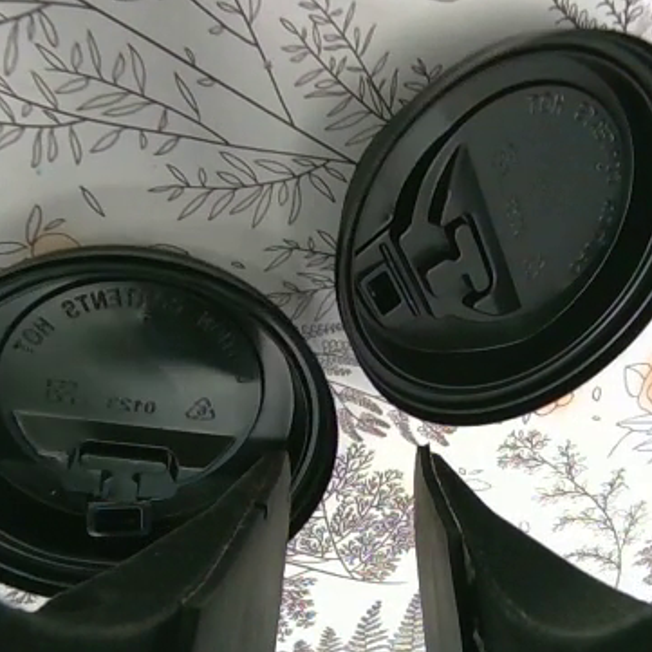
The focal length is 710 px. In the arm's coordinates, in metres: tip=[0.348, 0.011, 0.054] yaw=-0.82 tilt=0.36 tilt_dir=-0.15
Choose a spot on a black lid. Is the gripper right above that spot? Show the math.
Black lid: at (524, 210)
Where the gripper would land: (322, 393)
Gap right in the image ≈ 0.052 m
Gap up in the image ≈ 0.036 m
Image right, in the arm's axes = (cos(yaw), sin(yaw)) = (cos(-0.82), sin(-0.82)) = (0.682, -0.731)
Image up, in the arm's axes = (-sin(yaw), cos(yaw)) = (0.731, 0.682)
Move = gap right × image right + gap up × image up = 0.052 × (0.682, -0.731) + 0.036 × (0.731, 0.682) = (0.062, -0.013) m
New position = tip + move = (0.348, 0.011) + (0.062, -0.013) = (0.410, -0.002) m
Length of the move = √(0.062² + (-0.013)²) = 0.063 m
Lined up (within 0.02 m)? 0.063 ≥ 0.02, so no
